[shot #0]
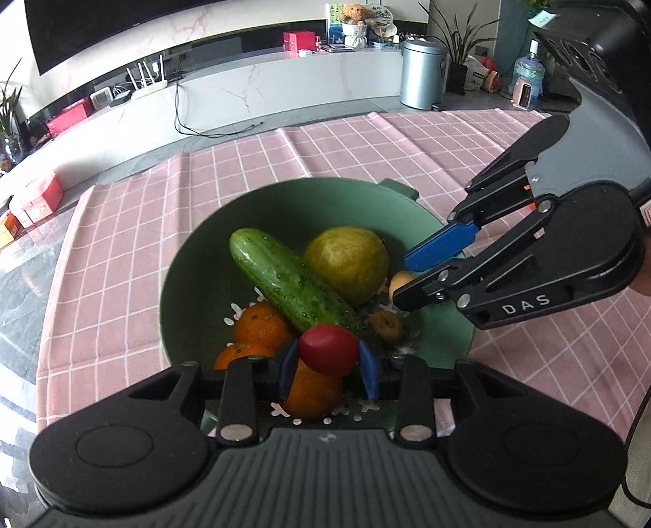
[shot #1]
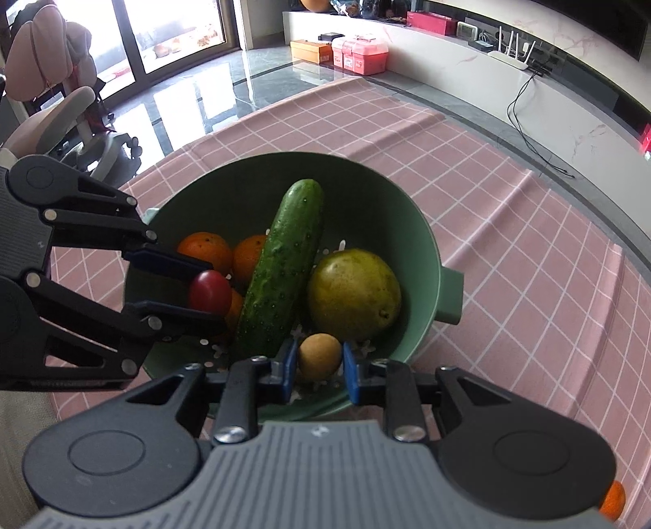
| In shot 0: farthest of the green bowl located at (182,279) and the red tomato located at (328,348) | The green bowl. |
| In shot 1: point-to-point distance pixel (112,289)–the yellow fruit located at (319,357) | 9.9 inches. |
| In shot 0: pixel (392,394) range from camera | 3.9 inches. |
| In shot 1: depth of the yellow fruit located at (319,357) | 5.5 inches. |
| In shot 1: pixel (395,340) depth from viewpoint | 7.1 inches. |
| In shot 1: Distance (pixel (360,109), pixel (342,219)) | 10.9 inches. |
